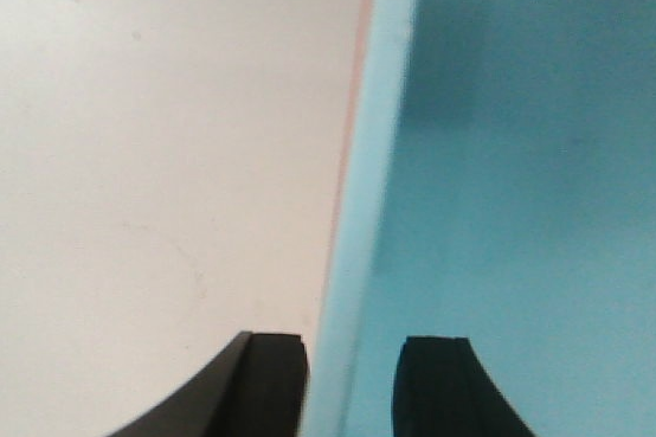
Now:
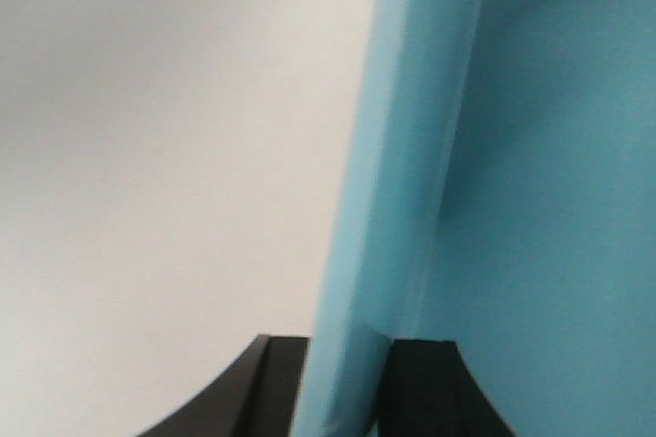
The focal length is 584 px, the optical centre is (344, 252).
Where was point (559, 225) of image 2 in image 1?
[550, 307]
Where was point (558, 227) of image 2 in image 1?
[549, 310]
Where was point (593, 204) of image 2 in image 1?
[581, 288]
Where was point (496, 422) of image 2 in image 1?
on the gripper
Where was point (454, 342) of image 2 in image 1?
on the gripper
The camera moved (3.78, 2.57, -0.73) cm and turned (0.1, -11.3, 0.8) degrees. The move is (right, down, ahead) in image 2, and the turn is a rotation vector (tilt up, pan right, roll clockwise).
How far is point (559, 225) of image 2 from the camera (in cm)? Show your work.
Match in image 1: (550, 307)
Lens distortion: small
Without the rotation = (550, 307) rotated by (-0.1, 11.3, -0.8) degrees = (692, 309)
Parallax in x = 692 − 559 = 133 px
Pixels from centre = 692 − 344 = 348 px
Depth = (focal length × move right − pixels from centre × move ahead) / parallax = (584 × 3.78 − 348 × (-0.73)) / 133 = (2207.52 − (-254.04)) / 133 = 2461.56 / 133 = 18.5 cm
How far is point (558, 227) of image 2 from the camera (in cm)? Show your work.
Match in image 1: (549, 310)
Lens distortion: small
Without the rotation = (549, 310) rotated by (-0.1, 11.3, -0.8) degrees = (691, 313)
Parallax in x = 691 − 558 = 133 px
Pixels from centre = 691 − 344 = 347 px
Depth = (focal length × move right − pixels from centre × move ahead) / parallax = (584 × 3.78 − 347 × (-0.73)) / 133 = (2207.52 − (-253.31)) / 133 = 2460.83 / 133 = 18.5 cm
